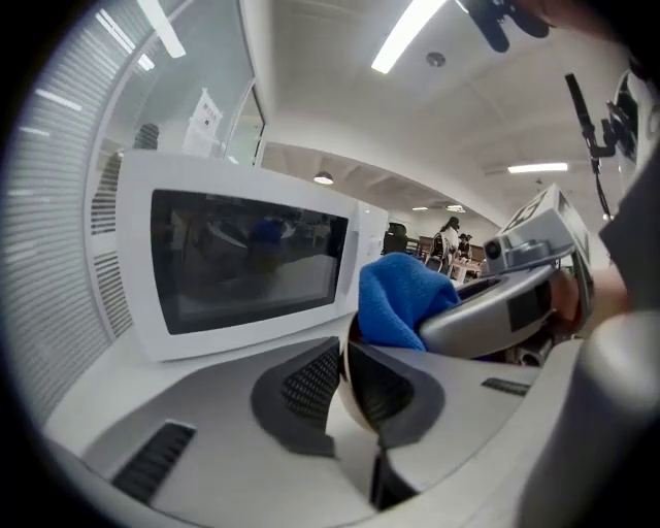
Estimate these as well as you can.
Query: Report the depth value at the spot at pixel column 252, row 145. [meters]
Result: 1.543 m
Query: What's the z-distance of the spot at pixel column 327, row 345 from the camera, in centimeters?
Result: 9.2 cm
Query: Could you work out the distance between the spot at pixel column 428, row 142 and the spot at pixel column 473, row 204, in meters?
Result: 1.957 m
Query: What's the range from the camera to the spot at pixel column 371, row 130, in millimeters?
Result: 2108 mm
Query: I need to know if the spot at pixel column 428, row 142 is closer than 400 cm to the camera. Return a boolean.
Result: true
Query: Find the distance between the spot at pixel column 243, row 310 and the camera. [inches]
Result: 7.3 in
